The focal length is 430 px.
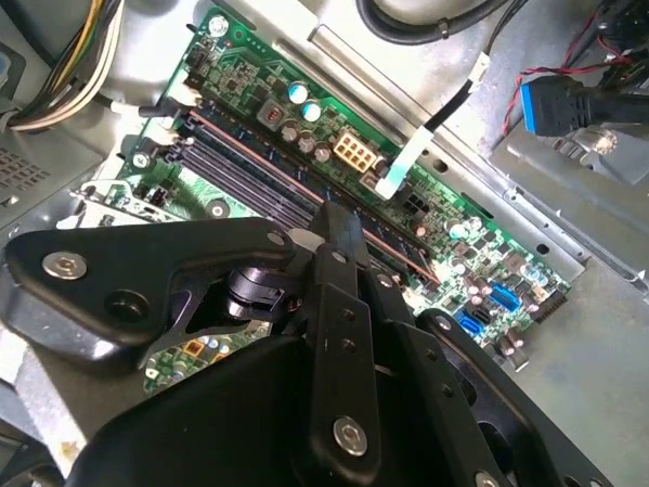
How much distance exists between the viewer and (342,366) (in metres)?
0.077

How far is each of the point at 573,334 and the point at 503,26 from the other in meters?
0.168

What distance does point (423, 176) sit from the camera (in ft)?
0.711

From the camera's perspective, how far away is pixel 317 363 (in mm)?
74

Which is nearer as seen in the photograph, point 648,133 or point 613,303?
point 648,133

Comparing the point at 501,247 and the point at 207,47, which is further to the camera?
the point at 501,247

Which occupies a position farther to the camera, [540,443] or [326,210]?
[326,210]

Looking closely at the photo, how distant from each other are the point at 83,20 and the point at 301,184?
0.121 m

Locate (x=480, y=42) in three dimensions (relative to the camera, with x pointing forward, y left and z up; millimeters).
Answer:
(200, -73, 94)

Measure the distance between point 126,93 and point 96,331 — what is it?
0.171 metres

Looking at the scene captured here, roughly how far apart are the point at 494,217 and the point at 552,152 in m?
0.063

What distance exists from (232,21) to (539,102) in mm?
133

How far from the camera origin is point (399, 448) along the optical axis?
72 millimetres

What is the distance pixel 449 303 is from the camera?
254 millimetres

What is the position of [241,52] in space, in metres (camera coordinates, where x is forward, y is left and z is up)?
(0.186, 0.037, 0.084)

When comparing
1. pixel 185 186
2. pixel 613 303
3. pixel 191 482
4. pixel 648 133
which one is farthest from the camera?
pixel 613 303

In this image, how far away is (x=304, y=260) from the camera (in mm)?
119

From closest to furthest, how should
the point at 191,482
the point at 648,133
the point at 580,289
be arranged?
the point at 191,482, the point at 648,133, the point at 580,289

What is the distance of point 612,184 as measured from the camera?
147 mm

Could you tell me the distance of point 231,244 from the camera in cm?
9.9

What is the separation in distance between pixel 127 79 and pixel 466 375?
0.191 metres

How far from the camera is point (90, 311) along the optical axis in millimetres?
64

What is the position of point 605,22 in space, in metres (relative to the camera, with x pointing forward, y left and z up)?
(0.178, -0.117, 0.092)
